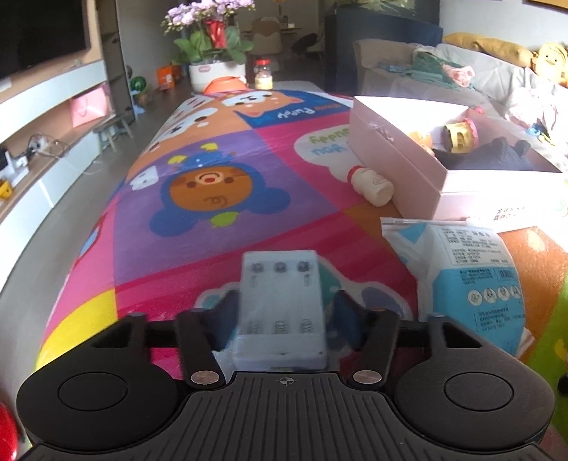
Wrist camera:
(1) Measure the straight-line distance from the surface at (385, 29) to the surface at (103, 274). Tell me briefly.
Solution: approx 234.2 cm
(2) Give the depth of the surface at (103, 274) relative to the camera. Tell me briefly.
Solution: Its depth is about 17.8 cm.
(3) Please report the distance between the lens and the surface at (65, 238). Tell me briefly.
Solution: The surface at (65, 238) sits about 104.7 cm away.
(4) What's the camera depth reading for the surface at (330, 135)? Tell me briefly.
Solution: About 36.5 cm from the camera.
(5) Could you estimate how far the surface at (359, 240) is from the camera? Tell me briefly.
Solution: Depth: 21.0 cm.
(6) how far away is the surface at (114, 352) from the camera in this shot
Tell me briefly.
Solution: Close to 6.2 cm.
